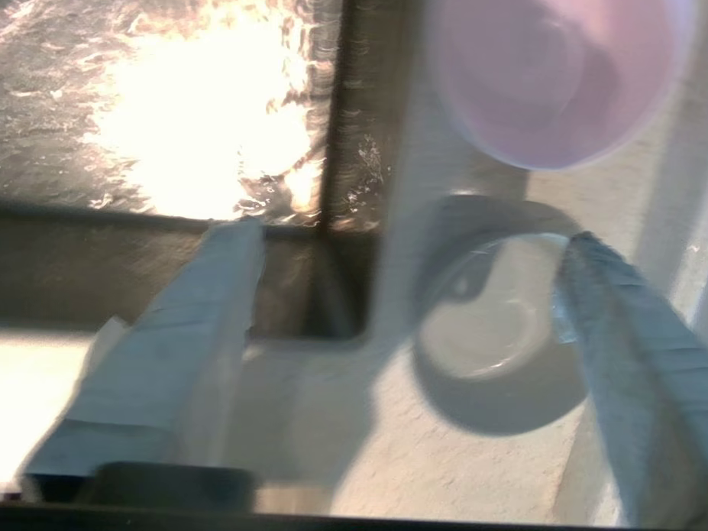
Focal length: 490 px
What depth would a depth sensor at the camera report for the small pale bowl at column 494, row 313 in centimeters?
31.7 centimeters
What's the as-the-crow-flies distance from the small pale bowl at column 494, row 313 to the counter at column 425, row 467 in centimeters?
12.2 centimeters
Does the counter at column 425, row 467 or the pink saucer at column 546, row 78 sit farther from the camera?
the counter
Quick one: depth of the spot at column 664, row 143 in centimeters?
29.5 centimeters
